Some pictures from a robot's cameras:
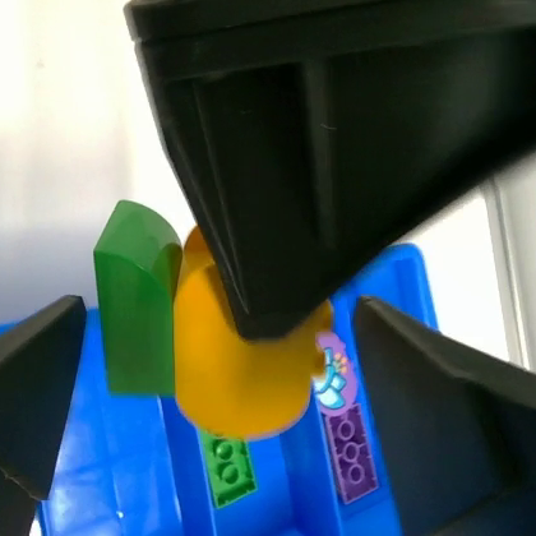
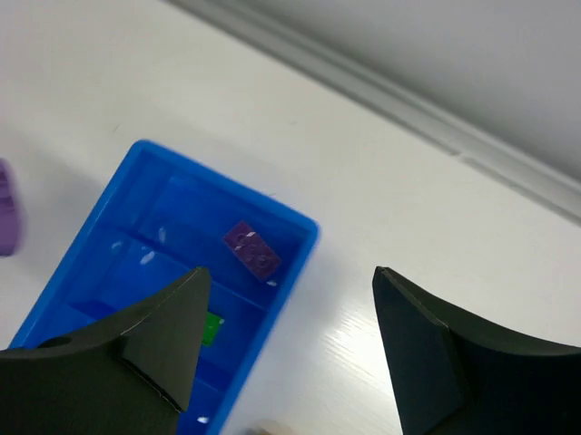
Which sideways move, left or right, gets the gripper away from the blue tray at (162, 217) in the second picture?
right
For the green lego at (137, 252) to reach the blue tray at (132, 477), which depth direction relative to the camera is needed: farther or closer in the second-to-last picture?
farther
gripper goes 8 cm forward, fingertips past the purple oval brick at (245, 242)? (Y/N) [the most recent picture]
N
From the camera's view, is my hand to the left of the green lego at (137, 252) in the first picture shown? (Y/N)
N
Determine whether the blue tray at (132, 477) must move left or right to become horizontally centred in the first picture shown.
right
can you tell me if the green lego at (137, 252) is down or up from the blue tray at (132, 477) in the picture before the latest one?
up
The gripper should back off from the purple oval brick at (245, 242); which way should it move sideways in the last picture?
right
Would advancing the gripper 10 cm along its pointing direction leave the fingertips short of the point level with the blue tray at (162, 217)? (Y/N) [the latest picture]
Y
